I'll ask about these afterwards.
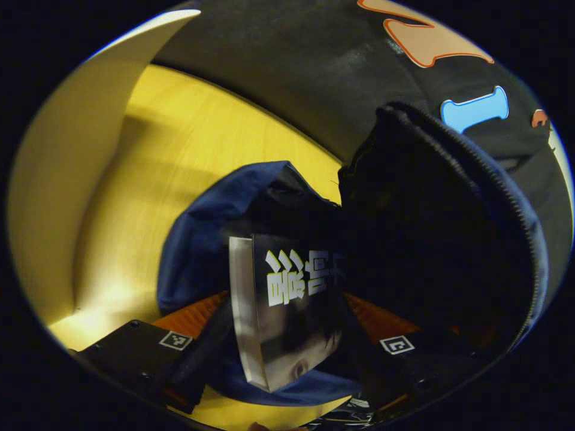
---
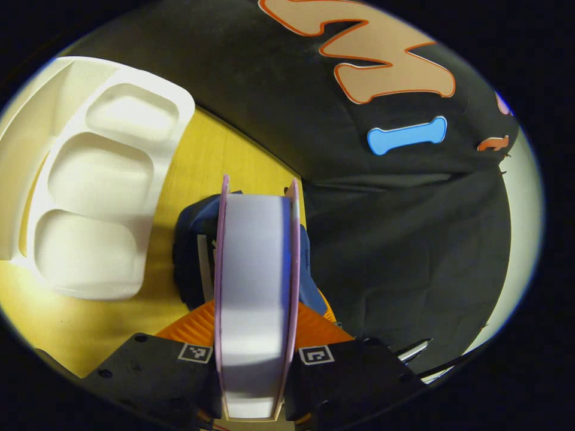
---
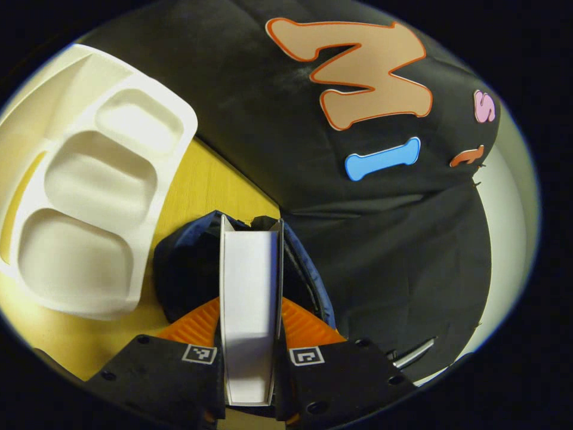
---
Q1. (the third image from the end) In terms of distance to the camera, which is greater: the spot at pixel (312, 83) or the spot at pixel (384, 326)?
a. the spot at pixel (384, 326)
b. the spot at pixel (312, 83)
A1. b

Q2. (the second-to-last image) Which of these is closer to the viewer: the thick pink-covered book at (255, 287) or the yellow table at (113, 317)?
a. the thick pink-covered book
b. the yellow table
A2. a

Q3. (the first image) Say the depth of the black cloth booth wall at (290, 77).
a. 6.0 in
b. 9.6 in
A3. b

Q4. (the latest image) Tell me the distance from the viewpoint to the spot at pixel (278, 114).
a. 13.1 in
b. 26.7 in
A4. a

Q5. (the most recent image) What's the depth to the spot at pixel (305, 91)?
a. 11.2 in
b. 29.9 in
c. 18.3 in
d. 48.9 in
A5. a

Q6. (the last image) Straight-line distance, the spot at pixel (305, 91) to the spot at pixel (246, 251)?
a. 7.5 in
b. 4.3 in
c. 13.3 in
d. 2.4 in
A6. c

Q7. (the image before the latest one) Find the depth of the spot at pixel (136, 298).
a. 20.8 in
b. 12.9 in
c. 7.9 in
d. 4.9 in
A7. c

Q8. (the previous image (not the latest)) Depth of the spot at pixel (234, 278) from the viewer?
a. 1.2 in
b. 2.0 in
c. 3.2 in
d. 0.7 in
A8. c

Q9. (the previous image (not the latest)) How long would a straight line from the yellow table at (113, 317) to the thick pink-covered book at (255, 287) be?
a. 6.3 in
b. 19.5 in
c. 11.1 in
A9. c

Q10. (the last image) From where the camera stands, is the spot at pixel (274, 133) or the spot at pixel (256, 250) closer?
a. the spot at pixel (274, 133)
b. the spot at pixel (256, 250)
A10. b

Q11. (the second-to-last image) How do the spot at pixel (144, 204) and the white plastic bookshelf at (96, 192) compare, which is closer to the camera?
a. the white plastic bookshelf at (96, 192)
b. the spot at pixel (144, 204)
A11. a

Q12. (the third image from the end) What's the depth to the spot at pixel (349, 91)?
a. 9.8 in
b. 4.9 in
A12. a

